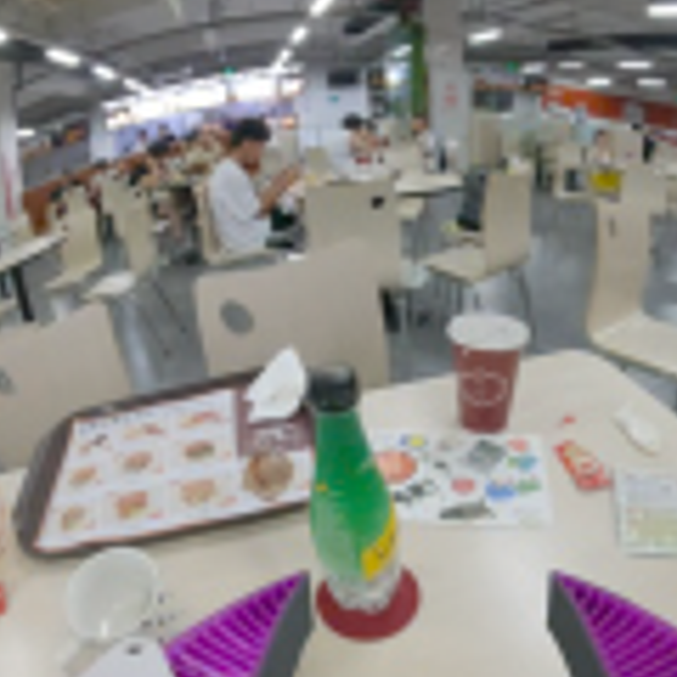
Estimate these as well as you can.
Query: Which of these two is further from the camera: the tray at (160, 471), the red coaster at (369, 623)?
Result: tray
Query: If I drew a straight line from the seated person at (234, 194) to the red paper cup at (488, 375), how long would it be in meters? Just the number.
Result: 2.22
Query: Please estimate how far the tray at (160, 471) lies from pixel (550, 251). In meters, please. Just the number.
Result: 3.87
